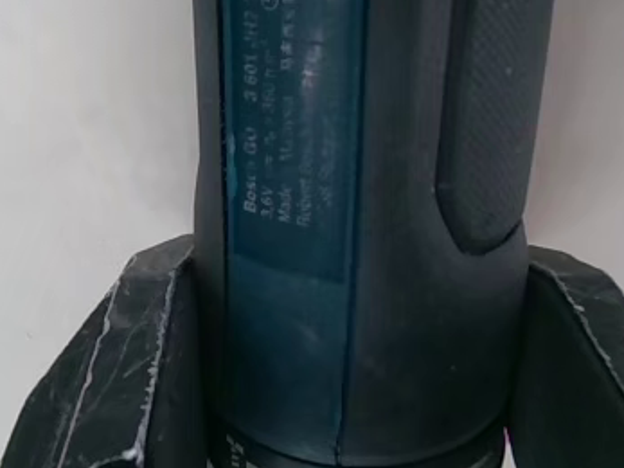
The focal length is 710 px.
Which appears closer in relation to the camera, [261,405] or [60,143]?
[261,405]

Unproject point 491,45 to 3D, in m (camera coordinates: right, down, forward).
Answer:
(0.016, -0.017, 0.062)

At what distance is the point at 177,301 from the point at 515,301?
37 millimetres

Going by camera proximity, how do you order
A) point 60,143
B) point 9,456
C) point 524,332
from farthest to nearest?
point 60,143
point 524,332
point 9,456

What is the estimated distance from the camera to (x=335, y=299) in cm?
7.0

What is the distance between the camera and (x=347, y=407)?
7.5cm

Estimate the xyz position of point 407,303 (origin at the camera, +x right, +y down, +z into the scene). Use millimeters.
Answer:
(9, 7, 70)

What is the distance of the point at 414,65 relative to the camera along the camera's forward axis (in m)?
0.061

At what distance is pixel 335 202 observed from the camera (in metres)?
0.066

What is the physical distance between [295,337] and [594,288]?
0.106 ft

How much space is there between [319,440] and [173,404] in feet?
0.053

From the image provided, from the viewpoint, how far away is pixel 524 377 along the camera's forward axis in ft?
0.278

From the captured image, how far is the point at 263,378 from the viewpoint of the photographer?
7.6cm

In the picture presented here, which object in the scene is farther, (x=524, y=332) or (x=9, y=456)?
(x=524, y=332)

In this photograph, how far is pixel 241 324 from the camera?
0.246ft

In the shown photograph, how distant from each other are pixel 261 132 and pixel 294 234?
1.0 cm

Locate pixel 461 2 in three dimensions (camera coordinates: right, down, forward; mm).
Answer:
(13, -20, 59)

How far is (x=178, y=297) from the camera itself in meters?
0.078

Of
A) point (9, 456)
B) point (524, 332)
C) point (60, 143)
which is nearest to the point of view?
point (9, 456)

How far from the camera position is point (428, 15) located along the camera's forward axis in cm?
5.9

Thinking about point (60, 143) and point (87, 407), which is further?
point (60, 143)
